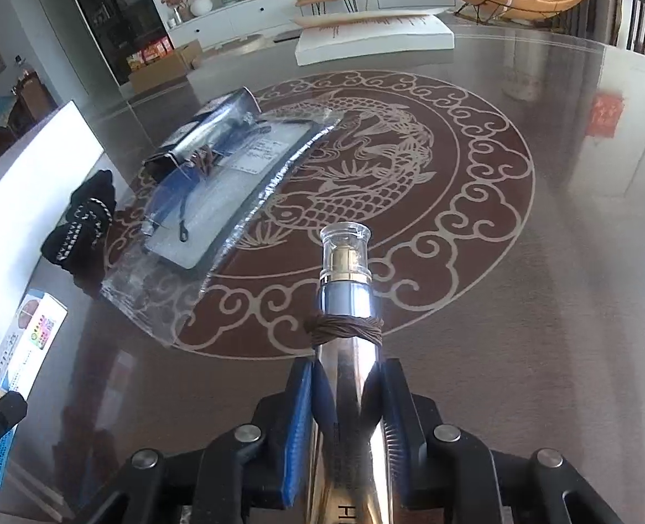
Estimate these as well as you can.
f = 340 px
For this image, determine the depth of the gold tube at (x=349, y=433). I'd estimate 95 millimeters.
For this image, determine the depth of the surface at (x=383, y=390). I'd estimate 98 millimeters.
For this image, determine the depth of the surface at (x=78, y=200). I'd estimate 259 millimeters.
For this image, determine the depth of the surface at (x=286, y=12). I'd estimate 2215 millimeters.
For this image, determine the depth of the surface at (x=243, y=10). I'd estimate 2209 millimeters.
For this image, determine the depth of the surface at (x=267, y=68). I'd estimate 426 millimeters.
